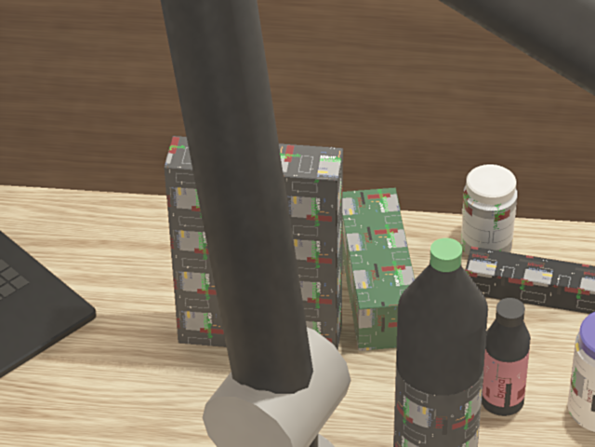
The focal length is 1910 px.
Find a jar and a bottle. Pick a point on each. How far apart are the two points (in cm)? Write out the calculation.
Jar: at (489, 209), depth ≈ 217.3 cm
Bottle: at (440, 355), depth ≈ 183.3 cm
Gap across the image ≈ 16.5 cm
Depth gap = 217.3 - 183.3 = 34.0 cm
Distance = √(gap across the image² + depth gap²) = √(16.5² + 34.0²) = 37.8 cm
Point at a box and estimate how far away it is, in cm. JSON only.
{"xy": [375, 264], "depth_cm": 213.5}
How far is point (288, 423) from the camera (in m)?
1.816
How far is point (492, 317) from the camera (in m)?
2.167
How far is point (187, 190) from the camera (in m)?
1.984
